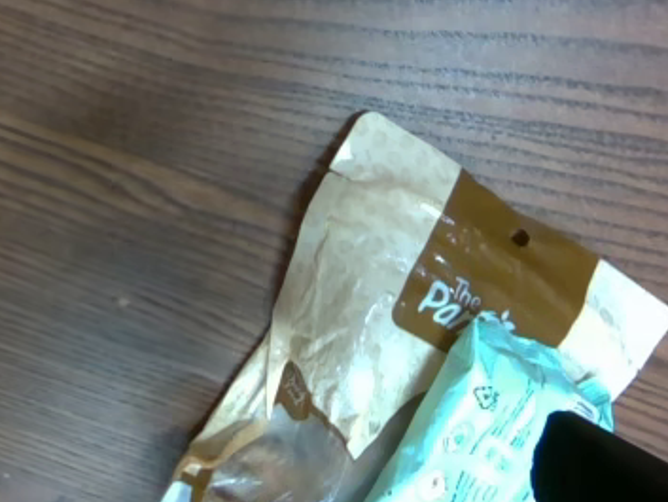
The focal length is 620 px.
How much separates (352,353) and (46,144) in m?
0.144

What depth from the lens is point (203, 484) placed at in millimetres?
243

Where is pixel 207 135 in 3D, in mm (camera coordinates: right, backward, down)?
(-50, -235, -45)

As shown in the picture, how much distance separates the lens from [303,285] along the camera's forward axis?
23.3cm

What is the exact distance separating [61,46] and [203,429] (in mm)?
170

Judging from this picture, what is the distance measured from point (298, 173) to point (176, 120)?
5.2 cm

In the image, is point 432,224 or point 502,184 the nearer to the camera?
point 432,224

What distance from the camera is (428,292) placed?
0.747 ft

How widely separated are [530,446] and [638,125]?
0.416ft

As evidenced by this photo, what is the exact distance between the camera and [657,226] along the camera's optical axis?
26.4 cm

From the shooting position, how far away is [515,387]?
0.746 feet

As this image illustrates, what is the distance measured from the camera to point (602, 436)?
0.090 meters

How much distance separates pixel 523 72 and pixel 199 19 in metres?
0.124

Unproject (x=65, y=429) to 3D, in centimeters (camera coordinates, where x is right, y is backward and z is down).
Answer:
(-12.0, -26.3, 8.0)

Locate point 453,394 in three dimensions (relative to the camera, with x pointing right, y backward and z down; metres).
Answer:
(0.039, -0.221, 0.049)

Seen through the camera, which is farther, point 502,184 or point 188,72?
point 502,184

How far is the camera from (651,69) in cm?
24.7

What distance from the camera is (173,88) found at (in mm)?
229

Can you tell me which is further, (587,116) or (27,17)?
(587,116)

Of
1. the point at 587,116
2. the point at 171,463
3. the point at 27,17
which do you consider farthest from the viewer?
the point at 171,463

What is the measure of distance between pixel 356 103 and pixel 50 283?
0.146 meters

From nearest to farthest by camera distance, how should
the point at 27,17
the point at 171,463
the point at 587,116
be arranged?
the point at 27,17
the point at 587,116
the point at 171,463

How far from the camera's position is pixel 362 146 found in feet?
0.760
